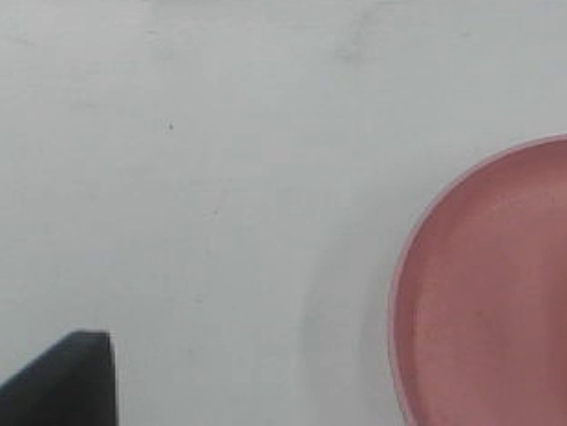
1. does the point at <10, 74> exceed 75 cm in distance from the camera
no
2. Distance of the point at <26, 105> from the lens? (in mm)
about 484 mm
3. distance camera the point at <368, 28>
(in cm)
about 50.8 cm
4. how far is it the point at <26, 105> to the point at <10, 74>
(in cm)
about 2.6 cm
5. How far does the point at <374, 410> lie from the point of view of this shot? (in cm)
about 37.0 cm
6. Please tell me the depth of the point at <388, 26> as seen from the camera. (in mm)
about 507 mm
